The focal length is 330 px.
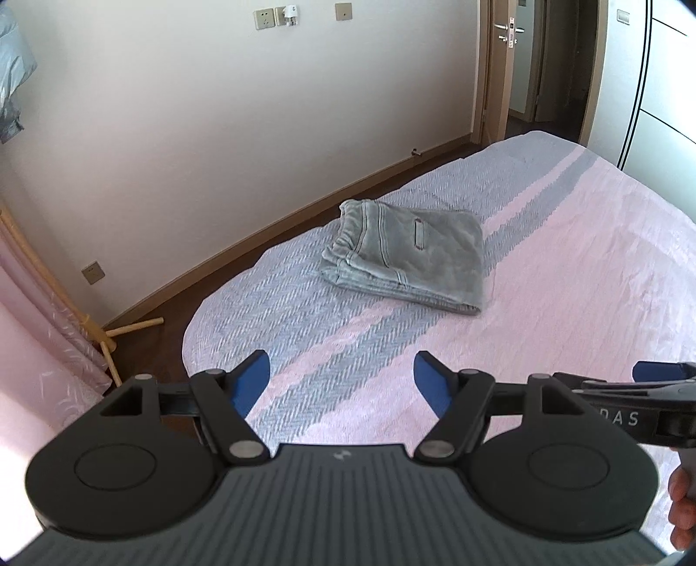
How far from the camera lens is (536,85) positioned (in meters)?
2.088

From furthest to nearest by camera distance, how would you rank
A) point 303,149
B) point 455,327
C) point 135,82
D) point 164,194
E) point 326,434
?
point 303,149
point 164,194
point 135,82
point 455,327
point 326,434

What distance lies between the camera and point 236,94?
43.17 inches

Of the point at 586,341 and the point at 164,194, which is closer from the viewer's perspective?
the point at 586,341

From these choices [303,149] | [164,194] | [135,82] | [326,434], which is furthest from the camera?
[303,149]

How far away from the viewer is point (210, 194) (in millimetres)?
1326

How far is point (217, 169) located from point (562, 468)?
144.8 centimetres

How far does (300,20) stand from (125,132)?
82.2 centimetres

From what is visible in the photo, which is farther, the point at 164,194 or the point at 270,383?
the point at 164,194

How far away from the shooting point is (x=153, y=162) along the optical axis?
106.8 centimetres

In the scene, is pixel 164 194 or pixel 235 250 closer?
pixel 164 194

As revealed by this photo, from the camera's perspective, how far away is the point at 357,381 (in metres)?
0.491

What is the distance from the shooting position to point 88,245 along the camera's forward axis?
1.071 metres

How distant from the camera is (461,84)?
66.84 inches

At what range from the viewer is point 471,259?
0.621m

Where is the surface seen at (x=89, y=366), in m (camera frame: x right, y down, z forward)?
(-1.042, 0.347, 1.014)

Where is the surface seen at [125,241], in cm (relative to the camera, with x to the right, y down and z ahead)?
(-94.5, -17.7, 119.1)

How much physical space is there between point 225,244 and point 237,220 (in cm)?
14.1

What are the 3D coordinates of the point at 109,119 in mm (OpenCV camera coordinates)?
(-845, -591, 849)

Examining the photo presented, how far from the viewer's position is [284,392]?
1.588 ft

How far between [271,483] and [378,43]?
170.3 cm

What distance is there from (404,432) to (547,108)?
3.102 m

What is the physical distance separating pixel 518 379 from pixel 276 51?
1363 mm
